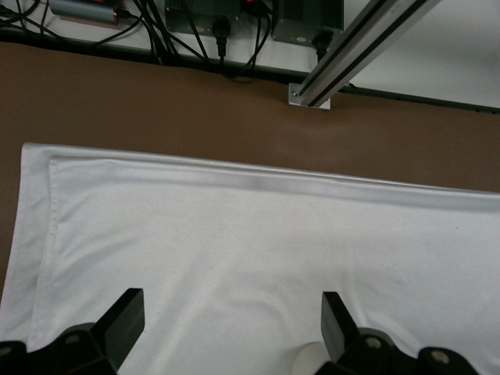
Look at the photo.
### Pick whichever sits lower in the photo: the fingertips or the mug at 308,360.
The mug at 308,360

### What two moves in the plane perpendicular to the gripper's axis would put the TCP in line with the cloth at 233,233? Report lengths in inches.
Left by 0.8in, down by 1.4in

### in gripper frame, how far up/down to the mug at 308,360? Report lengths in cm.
Down by 23.0cm

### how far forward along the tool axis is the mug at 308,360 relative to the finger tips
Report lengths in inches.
About 11.3in

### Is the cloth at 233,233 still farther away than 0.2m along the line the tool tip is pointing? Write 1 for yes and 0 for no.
1

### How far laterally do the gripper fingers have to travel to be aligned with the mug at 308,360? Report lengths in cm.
Right by 9.8cm

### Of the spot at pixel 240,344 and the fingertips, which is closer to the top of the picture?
The fingertips

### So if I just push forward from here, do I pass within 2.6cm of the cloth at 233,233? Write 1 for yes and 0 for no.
0

